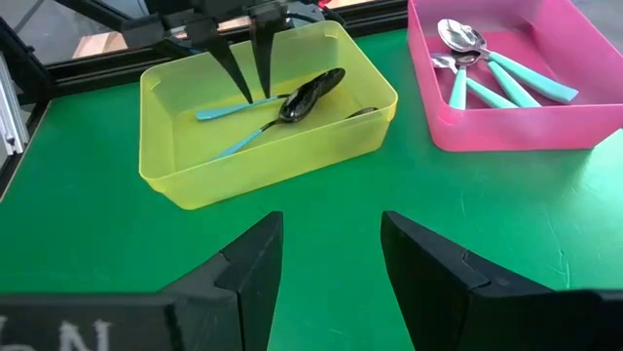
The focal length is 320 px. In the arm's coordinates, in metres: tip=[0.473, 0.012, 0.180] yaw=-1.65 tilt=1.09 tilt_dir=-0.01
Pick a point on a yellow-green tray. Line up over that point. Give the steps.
Yellow-green tray: pixel (166, 155)
Where the gripper would land: (352, 348)
Error right in the image ≈ -0.190 m
Error up in the image ≈ 0.189 m
Image right, in the arm's axes = (cos(yaw), sin(yaw)) = (cos(-1.65), sin(-1.65)) = (-0.079, -0.997)
Image up, in the arm's axes = (-sin(yaw), cos(yaw)) = (0.997, -0.079)
Move = error right · image right + error up · image up = -0.190 · (-0.079, -0.997) + 0.189 · (0.997, -0.079) = (0.203, 0.174) m
Goal = tip + move = (0.473, 0.012) + (0.203, 0.174) = (0.676, 0.186) m
Distance to move = √(0.203² + 0.174²) = 0.267 m
Already lined up (within 0.02 m)? 0.267 ≥ 0.02, so no
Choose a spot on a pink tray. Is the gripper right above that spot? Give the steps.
Pink tray: pixel (515, 127)
Where the gripper would land: (352, 348)
Error right in the image ≈ 0.172 m
Error up in the image ≈ 0.174 m
Image right, in the arm's axes = (cos(yaw), sin(yaw)) = (cos(-1.65), sin(-1.65)) = (-0.079, -0.997)
Image up, in the arm's axes = (-sin(yaw), cos(yaw)) = (0.997, -0.079)
Move = error right · image right + error up · image up = 0.172 · (-0.079, -0.997) + 0.174 · (0.997, -0.079) = (0.160, -0.185) m
Goal = tip + move = (0.473, 0.012) + (0.160, -0.185) = (0.633, -0.173) m
Distance to move = √(0.160² + (-0.185)²) = 0.245 m
Lined up (within 0.02 m)? 0.245 ≥ 0.02, so no
